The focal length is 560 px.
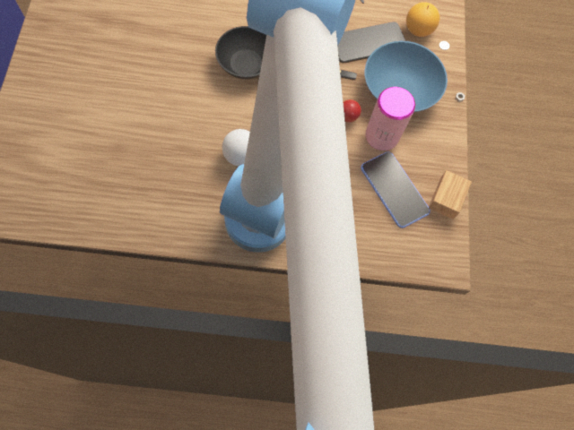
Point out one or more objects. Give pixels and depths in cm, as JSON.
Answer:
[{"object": "bowl", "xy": [241, 52], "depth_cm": 111.7}, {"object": "block", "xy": [449, 194], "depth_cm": 99.5}, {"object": "ball", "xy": [236, 146], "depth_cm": 97.5}]

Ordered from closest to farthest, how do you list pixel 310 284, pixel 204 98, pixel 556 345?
pixel 310 284, pixel 204 98, pixel 556 345

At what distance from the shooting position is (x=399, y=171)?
1.037 metres

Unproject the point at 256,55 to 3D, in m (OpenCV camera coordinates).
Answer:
(-0.060, -0.319, 1.116)

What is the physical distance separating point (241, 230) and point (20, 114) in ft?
1.591

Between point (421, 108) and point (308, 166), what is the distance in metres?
0.578

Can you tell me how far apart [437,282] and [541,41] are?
1798 mm

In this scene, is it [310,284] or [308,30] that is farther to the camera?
[308,30]

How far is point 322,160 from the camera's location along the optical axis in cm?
53.3

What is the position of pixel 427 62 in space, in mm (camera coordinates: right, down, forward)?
(278, -302, 1102)

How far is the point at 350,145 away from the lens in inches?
41.73

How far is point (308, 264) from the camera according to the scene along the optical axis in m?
0.507

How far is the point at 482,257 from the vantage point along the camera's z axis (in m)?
1.982

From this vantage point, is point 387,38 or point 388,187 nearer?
point 388,187

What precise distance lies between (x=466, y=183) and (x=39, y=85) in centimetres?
82.6

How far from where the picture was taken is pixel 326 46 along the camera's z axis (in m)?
0.576

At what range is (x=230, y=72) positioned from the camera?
1.055 metres

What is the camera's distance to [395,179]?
1.030m
